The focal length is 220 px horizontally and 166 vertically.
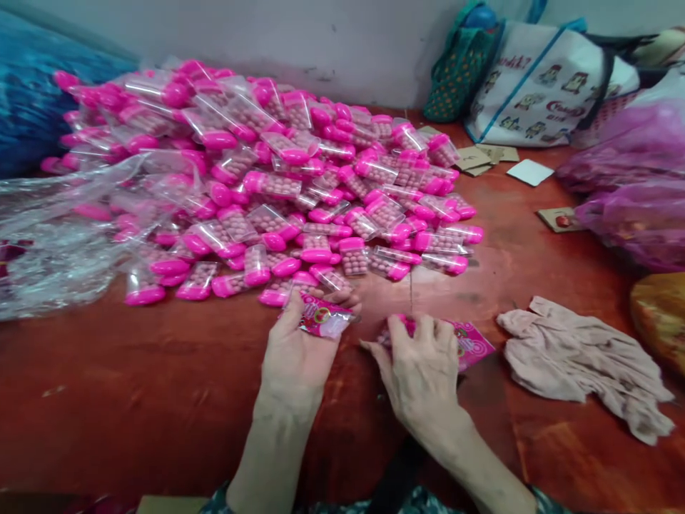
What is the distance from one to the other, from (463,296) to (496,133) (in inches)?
19.43

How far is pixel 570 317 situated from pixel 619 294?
0.408ft

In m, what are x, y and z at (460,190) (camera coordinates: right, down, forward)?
(0.237, -0.175, 0.425)

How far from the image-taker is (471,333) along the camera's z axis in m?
0.273

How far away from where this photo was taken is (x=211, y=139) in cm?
30.2

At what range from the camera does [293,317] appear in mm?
222

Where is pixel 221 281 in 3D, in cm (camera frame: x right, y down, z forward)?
(-16.0, 4.4, 32.1)

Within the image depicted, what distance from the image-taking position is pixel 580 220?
35.0 centimetres

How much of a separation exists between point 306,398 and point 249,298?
0.598ft

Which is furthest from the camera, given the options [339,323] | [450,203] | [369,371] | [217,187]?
[450,203]

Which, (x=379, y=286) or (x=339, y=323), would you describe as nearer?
(x=339, y=323)

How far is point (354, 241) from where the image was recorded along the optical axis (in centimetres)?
32.7

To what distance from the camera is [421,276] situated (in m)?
0.327

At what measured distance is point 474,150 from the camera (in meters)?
0.454

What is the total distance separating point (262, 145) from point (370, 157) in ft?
0.528

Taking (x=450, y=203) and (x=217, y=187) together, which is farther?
(x=450, y=203)

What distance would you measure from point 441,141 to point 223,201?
0.381 meters

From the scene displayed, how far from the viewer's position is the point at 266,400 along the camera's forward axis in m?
0.190

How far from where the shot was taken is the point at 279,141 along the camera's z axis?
30.9 centimetres

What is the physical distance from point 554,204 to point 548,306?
0.894 ft

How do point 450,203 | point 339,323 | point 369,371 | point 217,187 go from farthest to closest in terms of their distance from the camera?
point 450,203 → point 217,187 → point 369,371 → point 339,323

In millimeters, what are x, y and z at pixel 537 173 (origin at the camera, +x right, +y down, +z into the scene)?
(405, -230, 423)

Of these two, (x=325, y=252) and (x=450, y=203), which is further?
(x=450, y=203)
